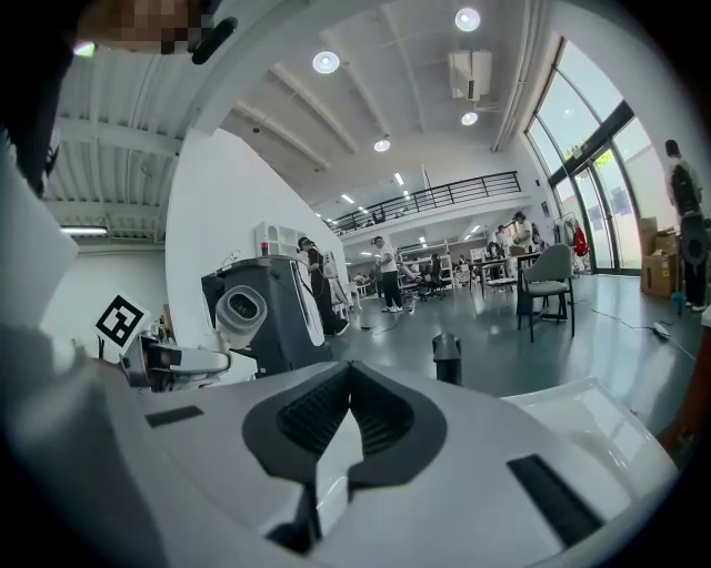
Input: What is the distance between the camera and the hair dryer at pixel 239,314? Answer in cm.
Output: ~20 cm.
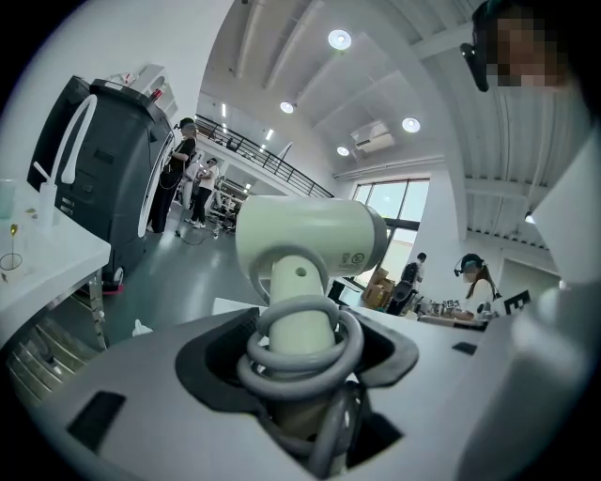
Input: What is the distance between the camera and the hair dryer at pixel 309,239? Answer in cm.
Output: ~10 cm.
